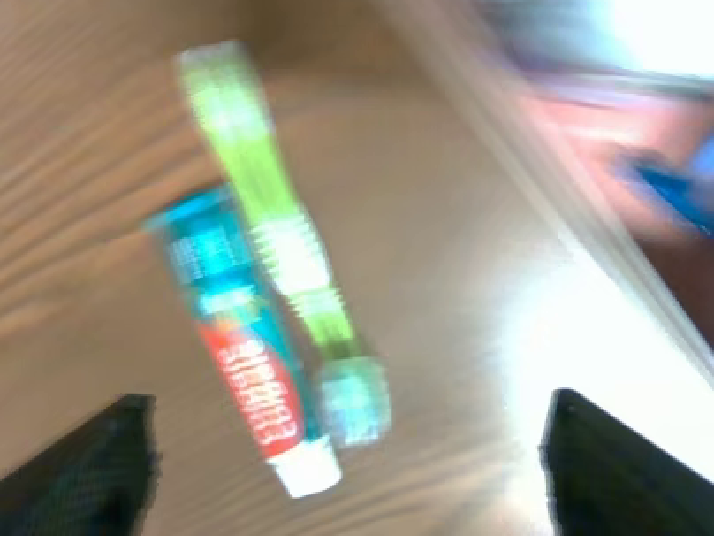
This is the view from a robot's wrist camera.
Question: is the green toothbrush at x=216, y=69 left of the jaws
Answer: Yes

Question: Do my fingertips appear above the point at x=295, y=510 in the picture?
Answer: Yes

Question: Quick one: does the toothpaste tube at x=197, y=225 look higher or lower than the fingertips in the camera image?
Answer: Higher

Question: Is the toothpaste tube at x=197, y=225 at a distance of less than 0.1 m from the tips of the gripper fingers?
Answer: No

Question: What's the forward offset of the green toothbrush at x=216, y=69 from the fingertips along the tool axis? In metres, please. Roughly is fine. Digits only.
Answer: 0.20

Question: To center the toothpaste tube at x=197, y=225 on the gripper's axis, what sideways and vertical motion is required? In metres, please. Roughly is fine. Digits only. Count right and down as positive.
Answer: [-0.06, 0.05]

